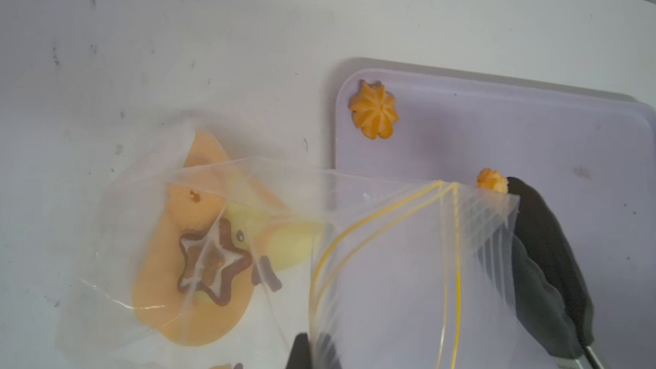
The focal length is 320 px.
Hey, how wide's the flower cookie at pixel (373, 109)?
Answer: 0.042 m
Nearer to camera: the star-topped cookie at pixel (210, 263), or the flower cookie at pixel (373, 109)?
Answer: the star-topped cookie
